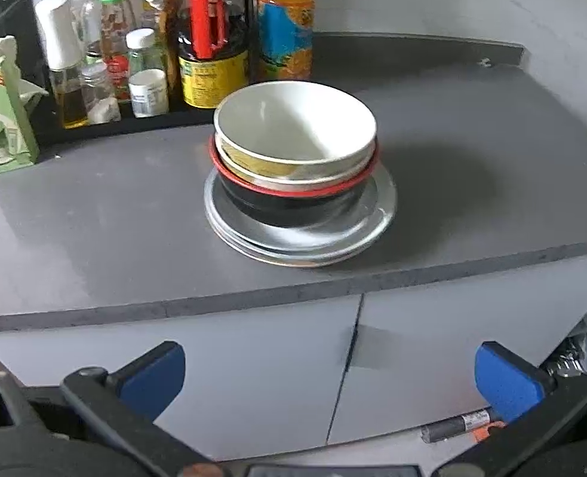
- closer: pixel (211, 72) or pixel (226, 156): pixel (226, 156)
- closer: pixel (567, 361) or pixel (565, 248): pixel (565, 248)
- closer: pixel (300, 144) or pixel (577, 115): pixel (300, 144)
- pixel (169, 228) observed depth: 50.7 cm
